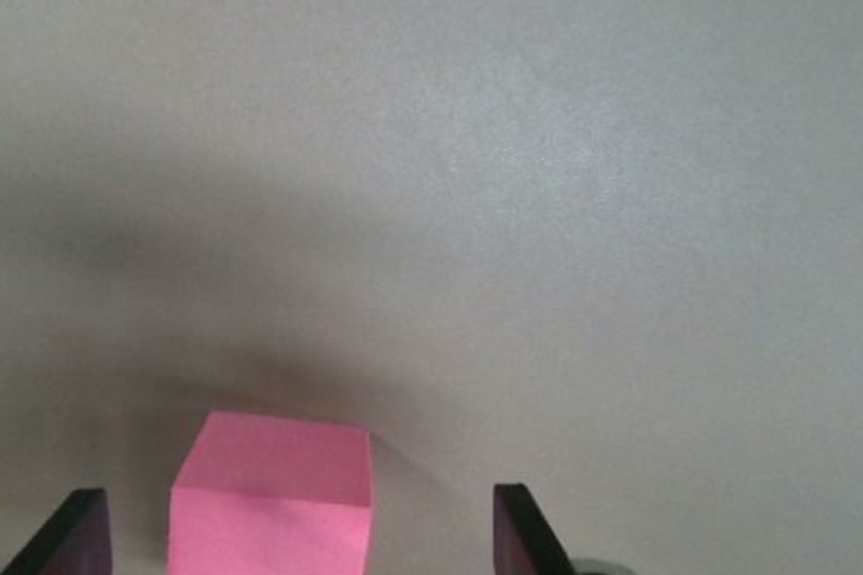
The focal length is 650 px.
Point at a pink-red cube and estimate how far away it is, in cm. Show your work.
Position in the image: (267, 533)
Opposite edges: (169, 533), (369, 550)
Size in pixels = √((369 − 169)² + (550 − 533)²) = 201 px
Physical size ≈ 5.7 cm
Depth = focal length × physical size ÷ size in pixels = 650 × 5.7 ÷ 201 = 18.4 cm
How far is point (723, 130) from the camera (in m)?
0.224
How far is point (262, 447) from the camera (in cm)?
21.3
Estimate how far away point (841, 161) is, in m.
0.225
